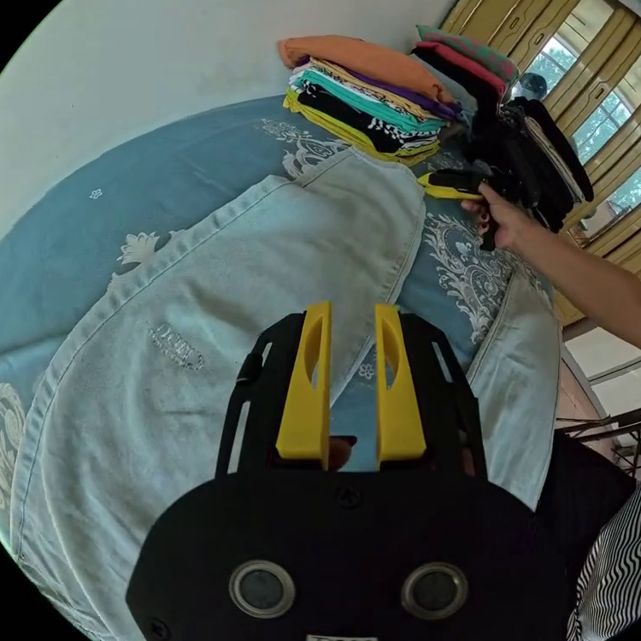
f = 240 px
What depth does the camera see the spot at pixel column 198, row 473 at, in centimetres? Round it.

23 centimetres.

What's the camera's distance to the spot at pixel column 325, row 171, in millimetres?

503 millimetres.

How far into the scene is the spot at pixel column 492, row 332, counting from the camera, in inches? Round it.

17 inches.

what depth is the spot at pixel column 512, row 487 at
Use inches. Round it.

11 inches.

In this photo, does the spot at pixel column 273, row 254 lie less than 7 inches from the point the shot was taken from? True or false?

False.

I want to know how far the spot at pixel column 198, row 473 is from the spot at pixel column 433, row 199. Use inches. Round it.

30 inches.

